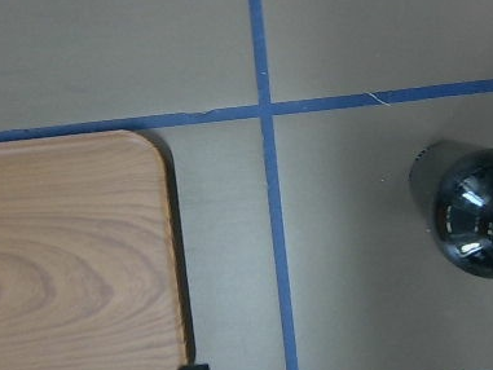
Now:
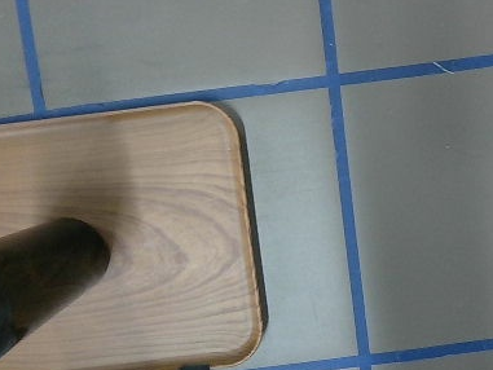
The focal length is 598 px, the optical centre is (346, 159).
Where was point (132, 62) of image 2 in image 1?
[58, 88]
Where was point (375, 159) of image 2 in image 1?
[308, 192]
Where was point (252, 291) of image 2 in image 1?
[178, 326]
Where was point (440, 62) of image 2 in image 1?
[376, 93]
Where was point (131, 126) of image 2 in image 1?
[56, 153]
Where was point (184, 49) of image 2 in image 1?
[111, 76]
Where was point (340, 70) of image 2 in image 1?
[273, 99]
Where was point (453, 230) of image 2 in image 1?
[388, 266]
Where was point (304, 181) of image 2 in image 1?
[235, 213]
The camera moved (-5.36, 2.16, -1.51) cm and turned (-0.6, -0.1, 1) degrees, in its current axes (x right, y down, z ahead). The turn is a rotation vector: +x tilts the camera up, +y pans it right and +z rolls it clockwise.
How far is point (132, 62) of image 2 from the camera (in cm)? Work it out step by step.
Same point in image 1: (58, 88)
Lens distortion: small
Without the rotation = (58, 88) rotated by (0.6, 0.1, -1) degrees = (58, 87)
Shift in x = 58 - 132 = -74 px
Pixels from centre = 58 - 346 = -288 px
Depth = (focal length · move right - pixels from centre · move ahead) / shift = (598 · (-5.36) - (-288) · (-1.51)) / (-74) = (-3205.28 - 434.88) / (-74) = -3640.16 / (-74) = 49.2 cm
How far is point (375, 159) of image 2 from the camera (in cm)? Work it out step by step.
Same point in image 1: (308, 192)
Lens distortion: small
Without the rotation = (308, 192) rotated by (0.6, 0.1, -1) degrees = (310, 186)
Shift in x = 310 - 375 = -65 px
Pixels from centre = 310 - 346 = -36 px
Depth = (focal length · move right - pixels from centre · move ahead) / shift = (598 · (-5.36) - (-36) · (-1.51)) / (-65) = (-3205.28 - 54.36) / (-65) = -3259.64 / (-65) = 50.1 cm
